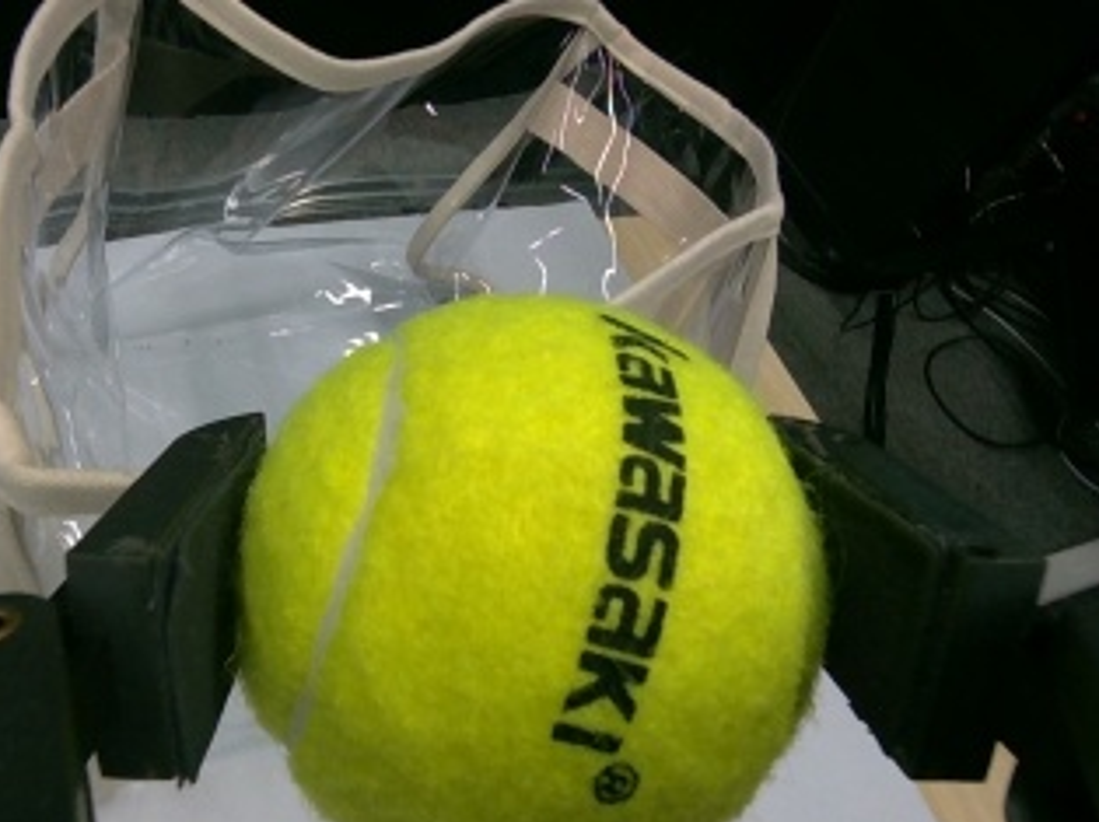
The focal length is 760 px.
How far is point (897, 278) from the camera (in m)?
1.580
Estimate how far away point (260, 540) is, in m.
0.079
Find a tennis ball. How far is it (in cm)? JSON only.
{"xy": [537, 603], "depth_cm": 6.5}
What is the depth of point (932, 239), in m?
1.564
